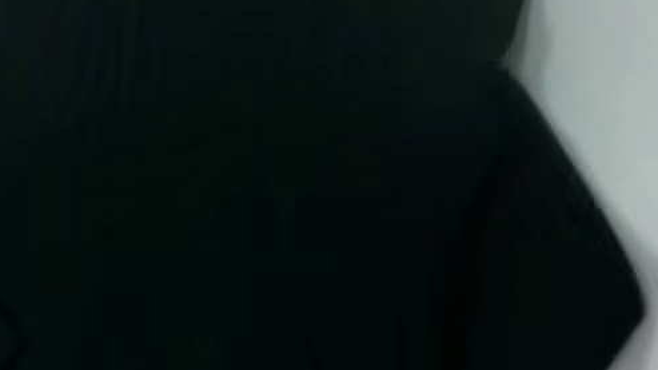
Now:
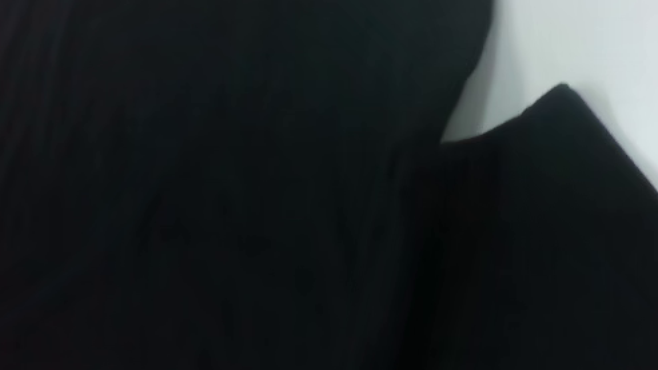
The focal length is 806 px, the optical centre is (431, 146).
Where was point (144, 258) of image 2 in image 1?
[228, 208]
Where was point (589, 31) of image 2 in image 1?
[610, 10]
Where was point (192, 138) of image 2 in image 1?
[261, 102]
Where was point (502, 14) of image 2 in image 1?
out of view
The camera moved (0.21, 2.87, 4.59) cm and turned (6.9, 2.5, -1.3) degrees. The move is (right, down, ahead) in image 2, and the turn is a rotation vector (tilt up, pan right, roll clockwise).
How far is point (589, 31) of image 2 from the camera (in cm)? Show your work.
Same point in image 1: (610, 10)
Lens distortion: small
With the camera's turn undone = (610, 10) rotated by (-6.9, -2.5, 1.3) degrees = (573, 113)
Disparity in y = 113 − 31 = 82 px
Pixels from centre = 113 − 146 = -33 px
Depth = (focal length × move down − pixels from centre × move ahead) / disparity = (806 × 2.87 − (-33) × 4.59) / 82 = (2313.22 − (-151.47)) / 82 = 2464.69 / 82 = 30.1 cm
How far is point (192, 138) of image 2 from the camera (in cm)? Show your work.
Same point in image 1: (261, 102)
Lens distortion: small
With the camera's turn undone = (261, 102) rotated by (-6.9, -2.5, 1.3) degrees = (224, 195)
Disparity in y = 195 − 138 = 57 px
Pixels from centre = 195 − 146 = 49 px
Depth = (focal length × move down − pixels from centre × move ahead) / disparity = (806 × 2.87 − 49 × 4.59) / 57 = (2313.22 − 224.91) / 57 = 2088.31 / 57 = 36.6 cm
